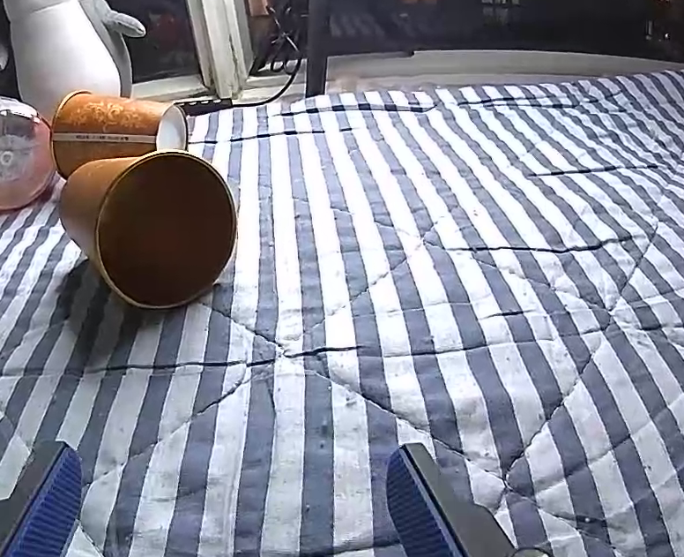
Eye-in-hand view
Input: Does the point at (630, 97) appear closer to the camera than the point at (150, 537) in this picture? Write 1 for yes and 0 for no.
Output: 0
Input: 200 mm — is the point at (86, 315) closer than that to the camera? Write 1 for yes and 0 for no.
Output: 0
Input: When you look at this photo, can you tell me which of the two, the point at (591, 447) or the point at (26, 328), is positioned farther away from the camera that took it?
Output: the point at (26, 328)
Input: The point at (79, 361) or the point at (511, 432), which one's closer?
Output: the point at (511, 432)
Input: Compute the norm of the vector from the point at (86, 315) to the point at (511, 432).
Output: 199 mm
